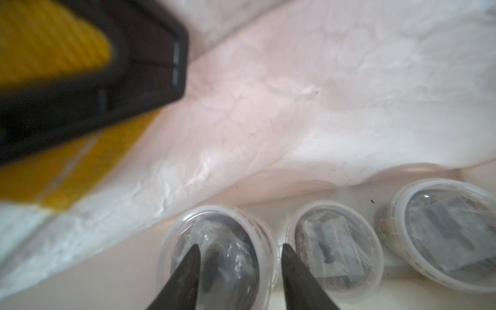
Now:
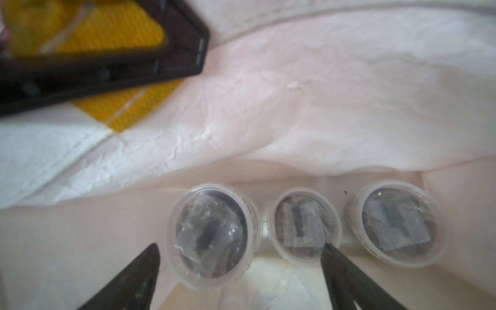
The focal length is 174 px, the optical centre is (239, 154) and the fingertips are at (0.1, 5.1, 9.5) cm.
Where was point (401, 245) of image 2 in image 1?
[466, 261]
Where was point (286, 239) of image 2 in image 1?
[312, 267]
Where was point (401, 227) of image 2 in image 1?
[460, 238]
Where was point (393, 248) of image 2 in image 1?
[455, 266]
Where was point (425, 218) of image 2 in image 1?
[488, 223]
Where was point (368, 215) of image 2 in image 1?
[412, 225]
